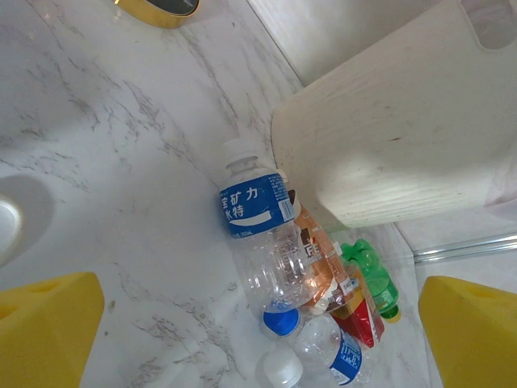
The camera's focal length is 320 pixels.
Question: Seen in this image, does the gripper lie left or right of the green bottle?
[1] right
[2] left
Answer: 2

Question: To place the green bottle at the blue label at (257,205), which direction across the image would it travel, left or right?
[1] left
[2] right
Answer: 1

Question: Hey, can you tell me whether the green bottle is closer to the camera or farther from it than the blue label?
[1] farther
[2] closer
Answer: 1

